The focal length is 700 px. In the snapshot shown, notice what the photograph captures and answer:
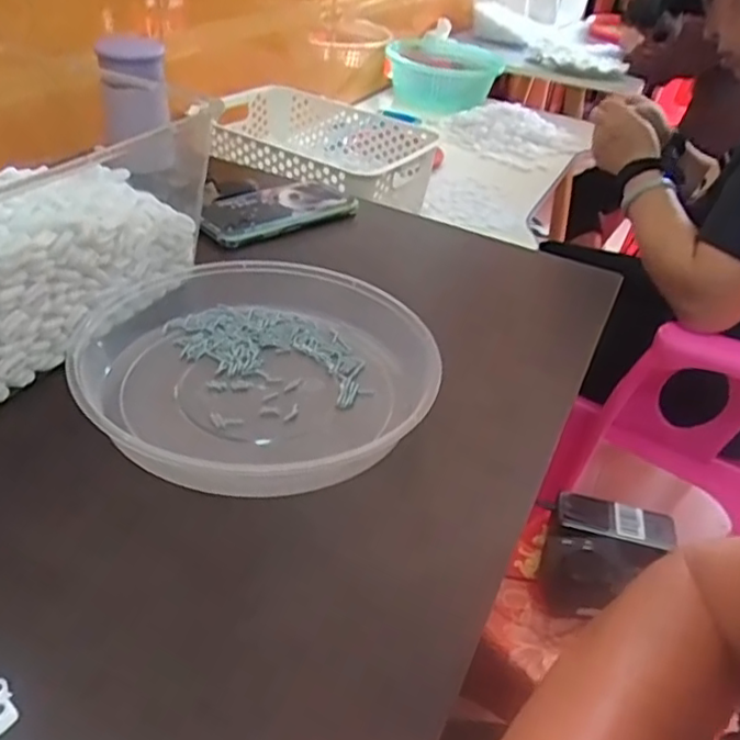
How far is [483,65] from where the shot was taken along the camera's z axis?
1582mm

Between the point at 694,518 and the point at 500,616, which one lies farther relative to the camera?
the point at 694,518

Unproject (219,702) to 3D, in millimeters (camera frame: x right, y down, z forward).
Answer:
(-67, 148, 313)

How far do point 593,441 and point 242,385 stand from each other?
28.58 inches

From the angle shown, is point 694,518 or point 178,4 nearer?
point 694,518

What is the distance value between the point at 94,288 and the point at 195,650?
266mm

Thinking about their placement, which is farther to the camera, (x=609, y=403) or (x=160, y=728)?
(x=609, y=403)

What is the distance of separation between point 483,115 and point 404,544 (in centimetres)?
121.3

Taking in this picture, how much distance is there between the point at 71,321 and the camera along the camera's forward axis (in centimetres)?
47.9

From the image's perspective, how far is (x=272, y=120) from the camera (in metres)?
1.089

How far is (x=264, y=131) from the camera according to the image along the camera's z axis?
3.598 ft

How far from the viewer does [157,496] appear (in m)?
0.400

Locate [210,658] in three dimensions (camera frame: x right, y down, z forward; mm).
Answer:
(-75, 135, 330)

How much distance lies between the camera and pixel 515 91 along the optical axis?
2207 mm

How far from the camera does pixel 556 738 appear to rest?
0.887 feet

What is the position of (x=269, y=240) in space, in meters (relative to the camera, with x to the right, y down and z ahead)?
(-0.097, -0.125, 0.681)

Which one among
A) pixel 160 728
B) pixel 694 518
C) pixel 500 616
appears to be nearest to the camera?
pixel 160 728

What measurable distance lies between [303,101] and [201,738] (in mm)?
960

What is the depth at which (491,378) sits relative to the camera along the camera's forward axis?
52.6cm

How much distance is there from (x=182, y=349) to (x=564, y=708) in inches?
13.86

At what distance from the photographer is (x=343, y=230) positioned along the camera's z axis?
72.6 cm

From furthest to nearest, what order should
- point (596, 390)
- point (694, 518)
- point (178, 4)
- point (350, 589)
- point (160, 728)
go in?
point (178, 4) → point (694, 518) → point (596, 390) → point (350, 589) → point (160, 728)

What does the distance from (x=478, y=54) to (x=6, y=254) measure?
4.754 ft
